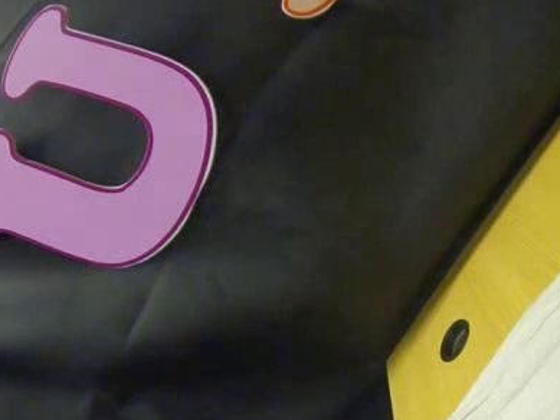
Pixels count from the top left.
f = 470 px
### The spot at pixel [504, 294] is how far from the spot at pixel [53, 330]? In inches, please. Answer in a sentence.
A string stretched from the spot at pixel [53, 330] to the spot at pixel [504, 294] would measure 20.5in.

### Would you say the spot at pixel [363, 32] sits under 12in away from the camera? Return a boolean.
False

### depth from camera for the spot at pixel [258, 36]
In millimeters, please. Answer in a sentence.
The estimated depth of the spot at pixel [258, 36] from the camera is 461mm.

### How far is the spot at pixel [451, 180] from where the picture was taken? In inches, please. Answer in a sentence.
Relative to the camera, the spot at pixel [451, 180] sits at a depth of 19.6in.

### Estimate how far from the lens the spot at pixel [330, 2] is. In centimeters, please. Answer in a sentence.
Measured from the camera, the spot at pixel [330, 2] is 45.3cm away.

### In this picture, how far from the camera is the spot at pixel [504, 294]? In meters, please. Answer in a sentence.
Seen from the camera, the spot at pixel [504, 294] lies at a depth of 0.409m.

